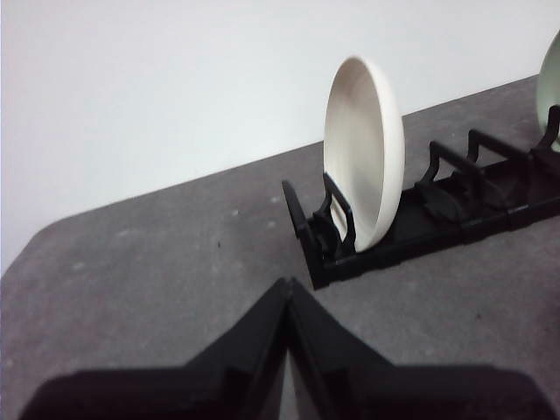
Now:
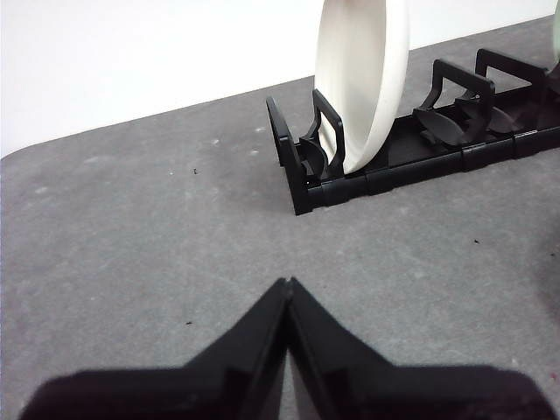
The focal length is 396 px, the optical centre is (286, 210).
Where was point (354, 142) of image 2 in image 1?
[363, 219]
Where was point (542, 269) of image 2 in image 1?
[537, 344]
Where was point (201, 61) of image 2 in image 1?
[219, 135]
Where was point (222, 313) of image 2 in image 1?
hidden
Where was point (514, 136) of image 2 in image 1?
[508, 212]
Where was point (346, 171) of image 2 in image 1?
[357, 250]
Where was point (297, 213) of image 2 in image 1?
[315, 287]
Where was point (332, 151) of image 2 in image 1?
[344, 229]
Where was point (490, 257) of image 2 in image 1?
[491, 333]
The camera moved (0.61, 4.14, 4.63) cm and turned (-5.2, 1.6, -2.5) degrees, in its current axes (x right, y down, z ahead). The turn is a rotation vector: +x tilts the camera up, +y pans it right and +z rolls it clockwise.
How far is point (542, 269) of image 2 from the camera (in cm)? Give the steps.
Same point in image 1: (537, 344)
Lens distortion: small
Corrected for the turn = (537, 344) rotated by (5.2, -1.6, 2.5) degrees = (510, 313)
Disparity in y = 313 - 269 = 44 px
Pixels from centre = 313 - 210 = 103 px
Depth = (focal length × move down - pixels from centre × move ahead) / disparity = (396 × 4.14 - 103 × 4.63) / 44 = (1639.44 - 476.89) / 44 = 1162.55 / 44 = 26.4 cm
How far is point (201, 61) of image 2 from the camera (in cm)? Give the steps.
Same point in image 1: (219, 135)
Lens distortion: small
Corrected for the turn = (219, 135) rotated by (5.2, -1.6, 2.5) degrees = (210, 93)
Disparity in y = 93 - 61 = 32 px
Pixels from centre = 93 - 210 = -117 px
Depth = (focal length × move down - pixels from centre × move ahead) / disparity = (396 × 4.14 - (-117) × 4.63) / 32 = (1639.44 - (-541.71)) / 32 = 2181.15 / 32 = 68.2 cm
